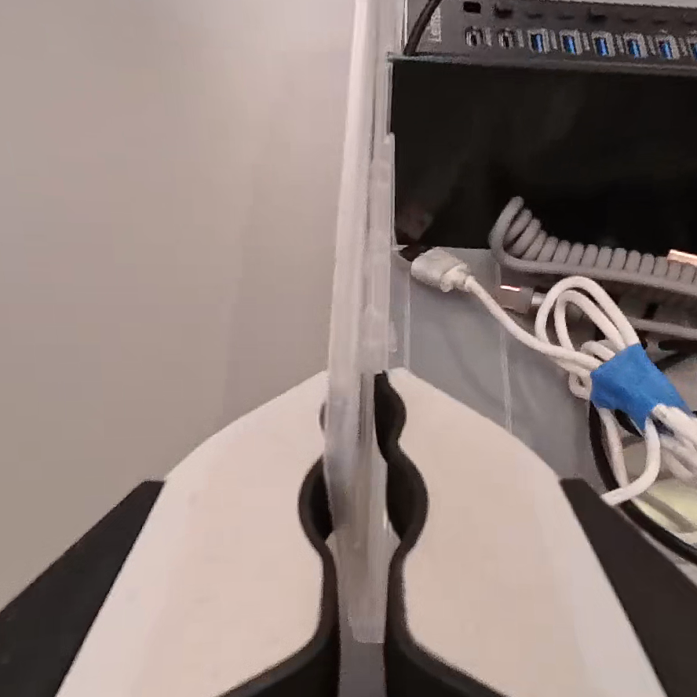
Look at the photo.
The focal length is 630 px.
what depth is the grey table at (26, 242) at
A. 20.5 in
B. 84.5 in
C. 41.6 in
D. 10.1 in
D
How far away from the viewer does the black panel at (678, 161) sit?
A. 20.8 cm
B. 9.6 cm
A
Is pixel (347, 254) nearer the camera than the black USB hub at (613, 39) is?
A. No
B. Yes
B
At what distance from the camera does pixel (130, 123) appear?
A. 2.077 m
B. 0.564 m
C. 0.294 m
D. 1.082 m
C
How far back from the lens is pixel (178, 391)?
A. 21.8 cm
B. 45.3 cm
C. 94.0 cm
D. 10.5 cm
A
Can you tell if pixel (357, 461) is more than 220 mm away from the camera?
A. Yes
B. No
B
